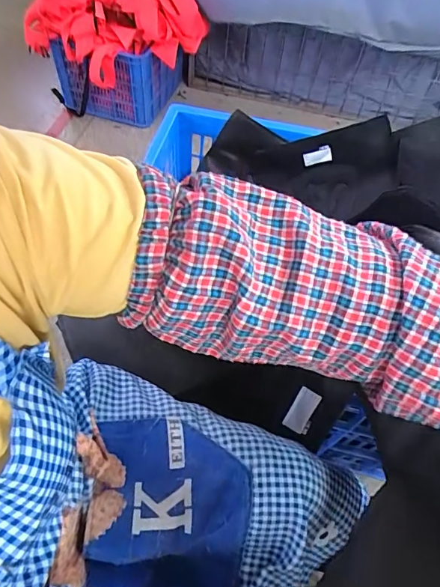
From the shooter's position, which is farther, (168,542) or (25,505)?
(168,542)

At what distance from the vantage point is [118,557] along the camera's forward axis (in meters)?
0.426

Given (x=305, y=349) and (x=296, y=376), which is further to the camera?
(x=296, y=376)

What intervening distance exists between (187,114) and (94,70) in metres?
0.768

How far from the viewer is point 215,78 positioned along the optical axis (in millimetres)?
1898

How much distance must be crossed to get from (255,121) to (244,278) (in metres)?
0.870

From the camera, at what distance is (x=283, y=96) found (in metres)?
1.832

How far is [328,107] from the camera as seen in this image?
179.7cm

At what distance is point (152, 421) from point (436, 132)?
0.866 meters

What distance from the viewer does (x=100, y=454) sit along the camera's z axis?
0.436 metres

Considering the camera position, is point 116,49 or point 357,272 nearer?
point 357,272

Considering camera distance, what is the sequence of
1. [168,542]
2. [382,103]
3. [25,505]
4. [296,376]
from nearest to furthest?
[25,505] → [168,542] → [296,376] → [382,103]

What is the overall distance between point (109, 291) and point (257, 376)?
17.23 inches

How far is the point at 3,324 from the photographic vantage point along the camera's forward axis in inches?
8.48

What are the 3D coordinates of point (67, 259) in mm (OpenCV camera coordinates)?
(-75, -17, 204)

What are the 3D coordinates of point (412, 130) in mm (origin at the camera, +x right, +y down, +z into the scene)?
(435, -368, 943)

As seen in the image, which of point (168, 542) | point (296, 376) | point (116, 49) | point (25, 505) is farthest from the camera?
point (116, 49)

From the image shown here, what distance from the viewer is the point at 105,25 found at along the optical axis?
1.511 meters

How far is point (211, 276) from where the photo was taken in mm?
229

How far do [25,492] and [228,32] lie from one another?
6.604ft

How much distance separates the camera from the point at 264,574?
0.438m

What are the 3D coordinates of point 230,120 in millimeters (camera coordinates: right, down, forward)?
(26, -417, 989)
